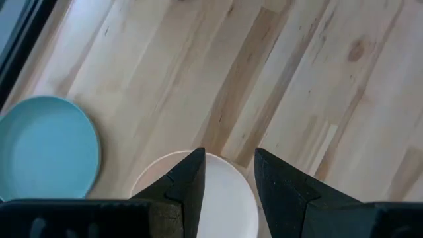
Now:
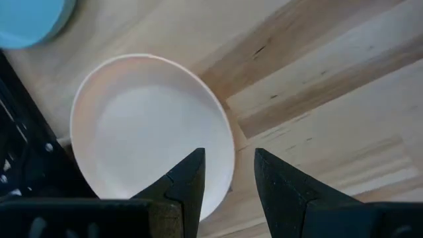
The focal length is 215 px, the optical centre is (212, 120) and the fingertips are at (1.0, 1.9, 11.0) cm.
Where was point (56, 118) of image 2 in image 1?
out of view
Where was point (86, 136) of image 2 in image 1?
out of view
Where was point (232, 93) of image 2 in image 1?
[221, 148]
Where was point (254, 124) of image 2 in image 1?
[244, 157]
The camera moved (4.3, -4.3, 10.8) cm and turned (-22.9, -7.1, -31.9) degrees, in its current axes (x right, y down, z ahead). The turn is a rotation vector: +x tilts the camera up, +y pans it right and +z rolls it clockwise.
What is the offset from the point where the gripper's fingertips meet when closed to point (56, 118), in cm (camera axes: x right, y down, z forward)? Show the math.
Match in image 1: out of view, so can't triangulate
Estimated depth ≈ 27.0 cm
Right of the camera ≈ -19.9 cm
Down from the camera ≈ -0.3 cm
Offset = (right, down, depth) - fingertips = (-19.9, -0.3, 27.0) - (1.0, 1.9, 11.0) = (-20.9, -2.2, 16.0) cm
Is that point where the fingertips would close? no
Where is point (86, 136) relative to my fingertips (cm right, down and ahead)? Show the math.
Match in image 1: out of view, so can't triangulate
Estimated depth ≈ 25.3 cm
Right of the camera ≈ -15.0 cm
Down from the camera ≈ 1.9 cm
Offset = (right, down, depth) - fingertips = (-15.0, 1.9, 25.3) - (1.0, 1.9, 11.0) = (-16.0, 0.0, 14.3) cm
Is that point where the fingertips would close? no
